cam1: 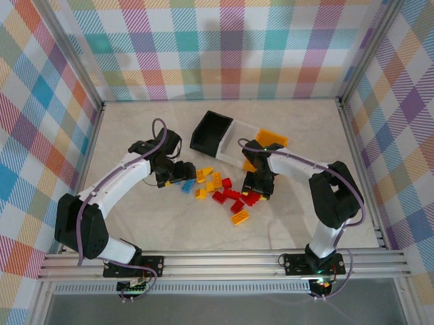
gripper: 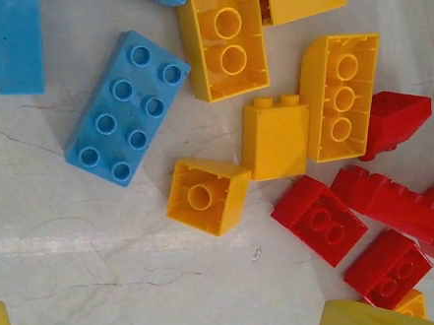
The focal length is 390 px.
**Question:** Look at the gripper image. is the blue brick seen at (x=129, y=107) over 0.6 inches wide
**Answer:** Yes.

